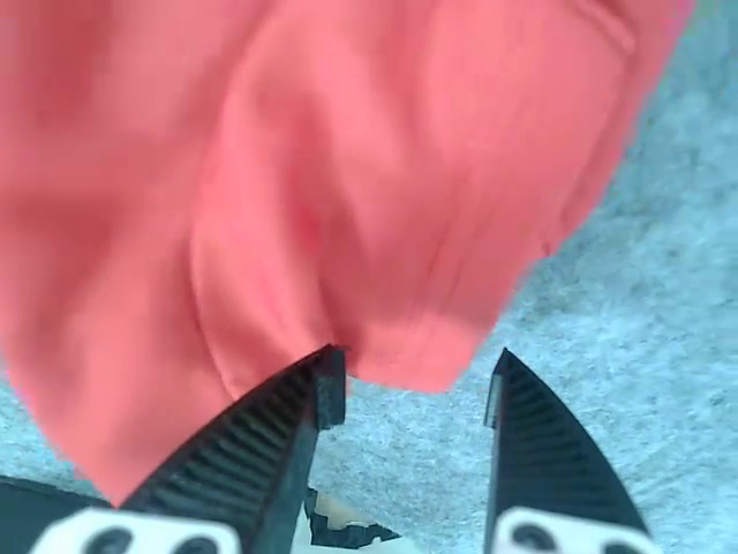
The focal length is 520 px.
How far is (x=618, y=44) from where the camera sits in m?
0.098

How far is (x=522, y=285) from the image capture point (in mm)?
131

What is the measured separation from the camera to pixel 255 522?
0.263 feet

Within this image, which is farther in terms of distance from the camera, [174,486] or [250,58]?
[250,58]

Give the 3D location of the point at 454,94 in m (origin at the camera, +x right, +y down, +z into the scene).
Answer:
(0.016, -0.038, 0.108)

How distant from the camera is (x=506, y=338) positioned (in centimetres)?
14.3

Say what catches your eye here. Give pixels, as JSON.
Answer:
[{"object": "red shirt", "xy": [345, 208]}]

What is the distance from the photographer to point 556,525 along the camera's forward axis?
0.246 feet

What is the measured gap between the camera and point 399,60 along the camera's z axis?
106 mm

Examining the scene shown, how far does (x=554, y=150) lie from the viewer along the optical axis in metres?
0.110

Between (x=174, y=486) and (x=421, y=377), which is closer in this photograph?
(x=174, y=486)

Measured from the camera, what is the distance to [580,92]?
4.07 inches

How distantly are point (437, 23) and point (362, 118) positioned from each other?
0.024 meters

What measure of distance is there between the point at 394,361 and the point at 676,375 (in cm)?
8.0

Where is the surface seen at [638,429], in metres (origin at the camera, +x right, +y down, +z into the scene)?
(0.081, 0.048, 0.164)

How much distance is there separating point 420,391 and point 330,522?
0.087 meters

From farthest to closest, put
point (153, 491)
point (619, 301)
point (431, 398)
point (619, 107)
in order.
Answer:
point (431, 398) → point (619, 301) → point (619, 107) → point (153, 491)

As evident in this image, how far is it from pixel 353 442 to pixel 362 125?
109mm
